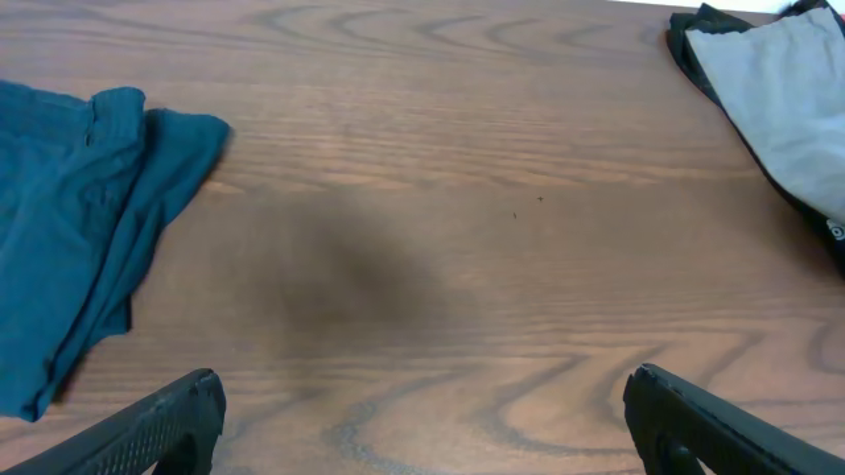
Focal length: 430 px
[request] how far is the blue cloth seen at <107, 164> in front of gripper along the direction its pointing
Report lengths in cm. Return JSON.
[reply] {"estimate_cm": 24.0}
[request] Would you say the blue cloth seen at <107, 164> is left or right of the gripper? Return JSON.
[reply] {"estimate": "left"}
